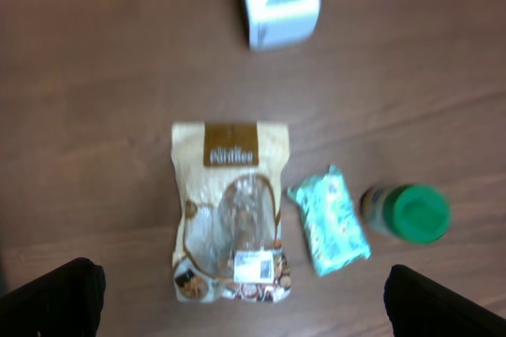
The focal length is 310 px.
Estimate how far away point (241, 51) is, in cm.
42.0
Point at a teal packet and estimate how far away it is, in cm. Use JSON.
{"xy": [338, 246], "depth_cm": 38.3}
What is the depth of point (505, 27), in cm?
43.9
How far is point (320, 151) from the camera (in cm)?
41.7
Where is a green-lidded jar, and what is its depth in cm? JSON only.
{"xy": [405, 210], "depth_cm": 33.3}
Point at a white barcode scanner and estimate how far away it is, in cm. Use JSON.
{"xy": [282, 19], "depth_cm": 36.4}
